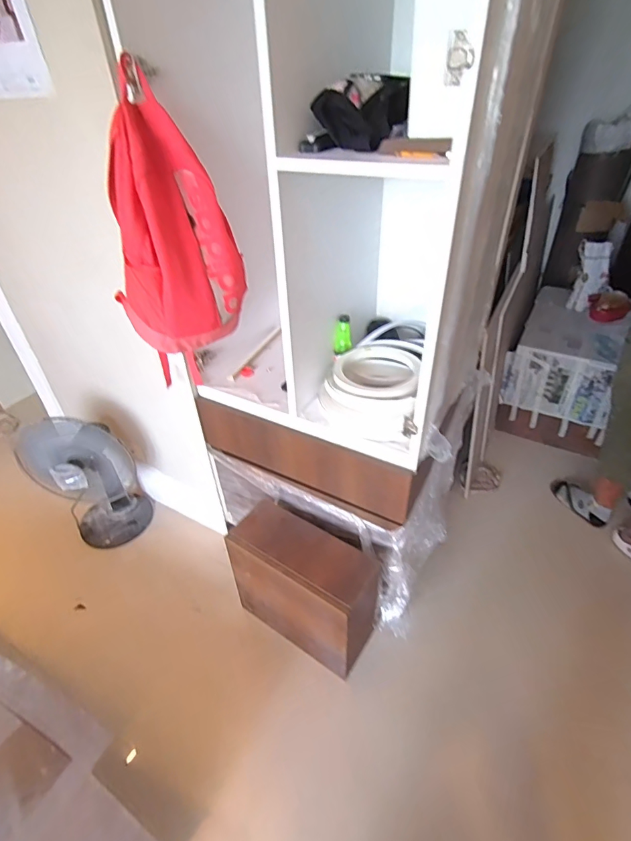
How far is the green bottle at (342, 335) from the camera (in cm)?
130.6
